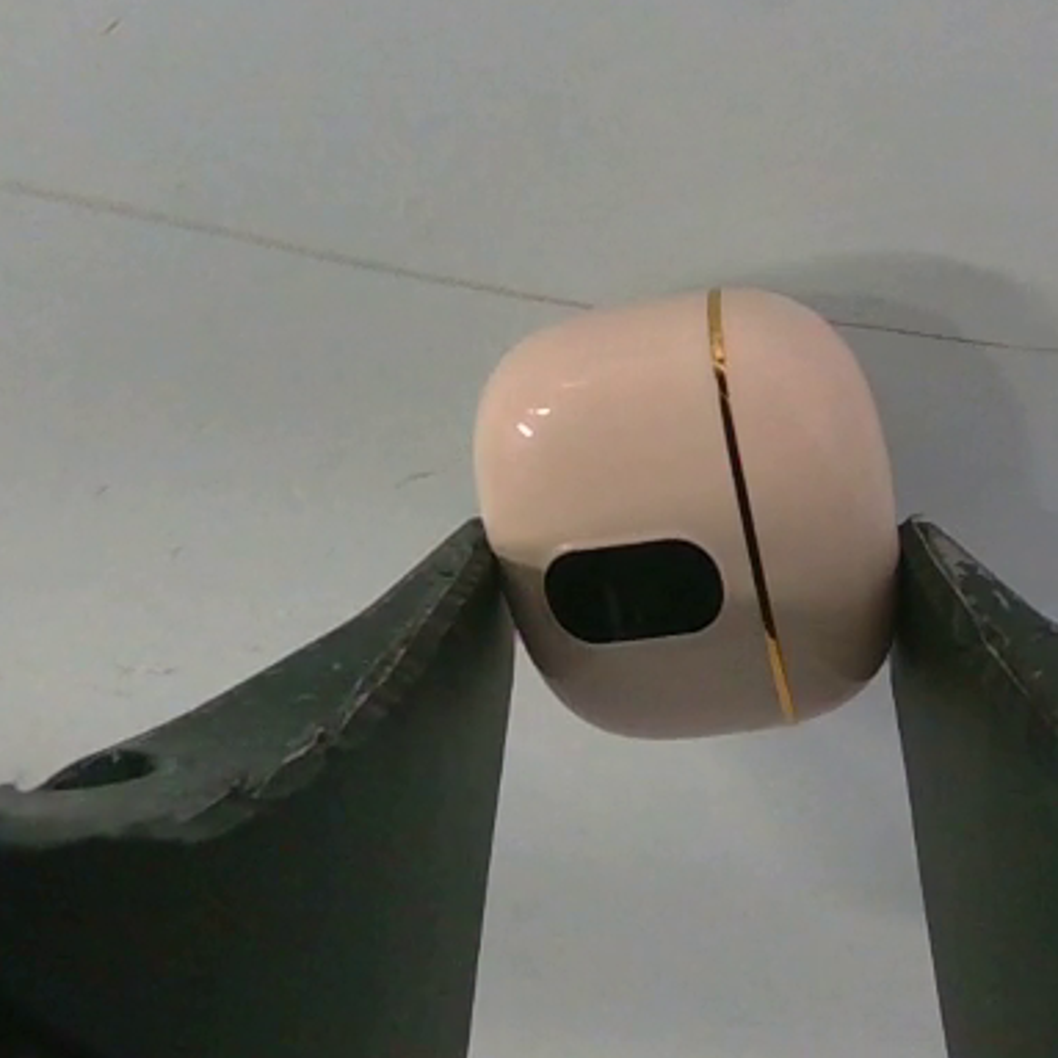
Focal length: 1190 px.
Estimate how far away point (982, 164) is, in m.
0.134
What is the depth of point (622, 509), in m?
0.122
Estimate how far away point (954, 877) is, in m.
0.104
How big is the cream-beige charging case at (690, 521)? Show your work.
Actual span ≈ 4.9 cm
Edges: (651, 304), (729, 731)
Span in pixels = √((729 - 651)² + (731 - 304)²) = 434 px
